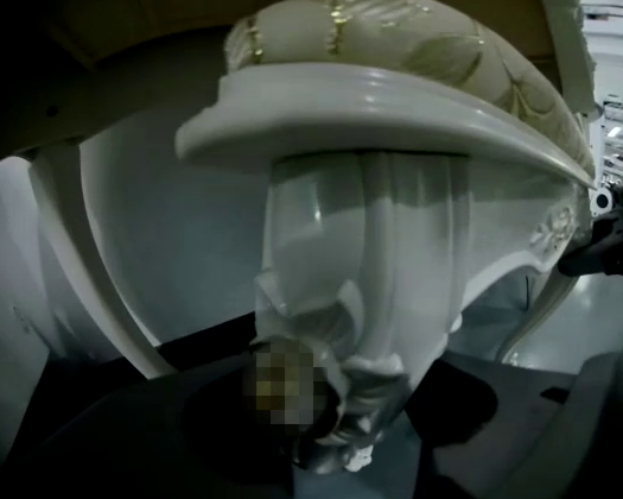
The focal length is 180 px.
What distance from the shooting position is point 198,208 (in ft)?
1.002

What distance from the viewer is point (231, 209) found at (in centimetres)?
32.7

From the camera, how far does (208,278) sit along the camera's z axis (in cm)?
35.2

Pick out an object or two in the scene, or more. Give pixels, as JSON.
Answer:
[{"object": "gold-patterned cushion", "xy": [360, 27]}]

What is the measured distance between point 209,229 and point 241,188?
98mm

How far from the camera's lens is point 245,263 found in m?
0.368

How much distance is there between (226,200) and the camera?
31.8 cm

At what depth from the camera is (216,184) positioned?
30.4cm

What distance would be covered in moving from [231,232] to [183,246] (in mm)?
99

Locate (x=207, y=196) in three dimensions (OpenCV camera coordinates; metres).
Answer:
(-0.190, -0.095, 0.304)

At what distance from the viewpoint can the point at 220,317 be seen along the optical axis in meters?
0.387

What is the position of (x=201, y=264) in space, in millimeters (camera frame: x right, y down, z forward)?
(-222, 28, 338)

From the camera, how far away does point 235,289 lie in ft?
1.248
